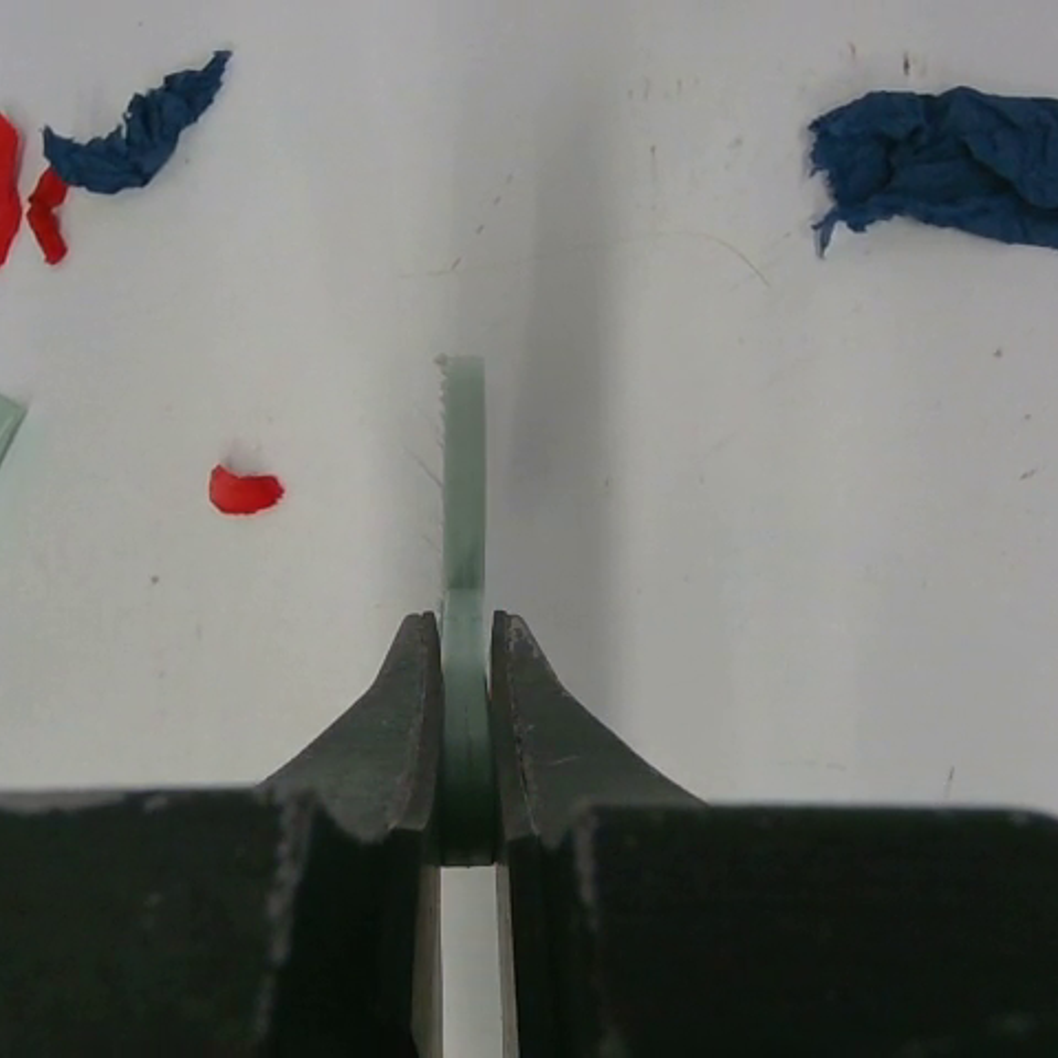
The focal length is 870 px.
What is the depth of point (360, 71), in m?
0.42
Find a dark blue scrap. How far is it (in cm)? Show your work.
Location: (999, 166)
Opposite edges: (971, 89), (972, 232)
Apparent size = √((972 - 971)² + (232 - 89)²) = 143 px
True size ≈ 5.4 cm
Depth = focal length × true size / apparent size = 870 × 5.4 / 143 = 32.9 cm
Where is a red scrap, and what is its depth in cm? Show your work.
Location: (239, 494)
Opposite edges: (210, 487), (279, 501)
Apparent size = √((279 - 210)² + (501 - 487)²) = 70 px
True size ≈ 3.3 cm
Depth = focal length × true size / apparent size = 870 × 3.3 / 70 = 41.0 cm
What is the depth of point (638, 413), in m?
0.37
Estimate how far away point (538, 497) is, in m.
0.38
